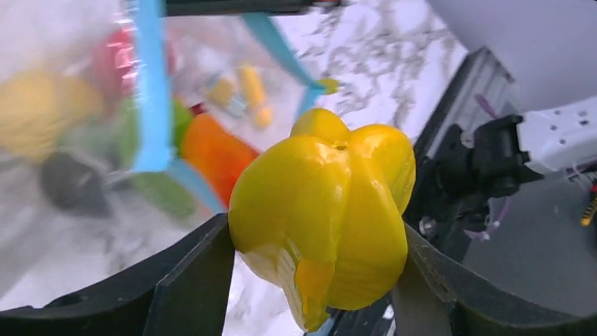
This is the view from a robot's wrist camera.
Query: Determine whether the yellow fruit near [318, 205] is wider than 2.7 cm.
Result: Yes.
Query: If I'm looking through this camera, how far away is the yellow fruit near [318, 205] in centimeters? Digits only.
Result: 11.1
